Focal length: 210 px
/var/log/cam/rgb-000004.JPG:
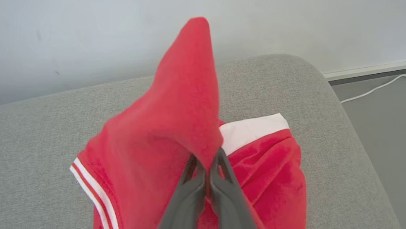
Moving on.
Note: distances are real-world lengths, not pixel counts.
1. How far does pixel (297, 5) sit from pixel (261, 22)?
Between pixel (261, 22) and pixel (297, 5), the distance is 6.3 centimeters.
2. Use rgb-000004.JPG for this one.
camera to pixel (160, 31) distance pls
From the lens, pixel (160, 31) is about 36.9 centimeters away.
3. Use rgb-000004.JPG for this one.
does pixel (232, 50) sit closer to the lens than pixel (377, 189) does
Nope
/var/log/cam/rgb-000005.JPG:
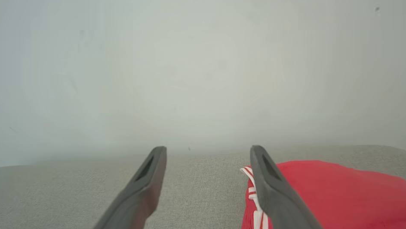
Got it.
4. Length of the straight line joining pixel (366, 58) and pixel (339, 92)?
Going straight from pixel (366, 58) to pixel (339, 92) covers 7.5 centimeters.
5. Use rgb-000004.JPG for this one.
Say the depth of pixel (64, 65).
Along the camera's viewing axis, pixel (64, 65) is 40.7 centimeters out.
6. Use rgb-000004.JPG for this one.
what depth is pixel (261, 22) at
The range from the camera to pixel (261, 22) is 37.6 centimeters.
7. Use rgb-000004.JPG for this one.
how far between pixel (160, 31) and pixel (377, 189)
Pixel (160, 31) and pixel (377, 189) are 39.4 centimeters apart.
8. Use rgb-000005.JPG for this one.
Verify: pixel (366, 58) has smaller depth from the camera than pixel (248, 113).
Yep
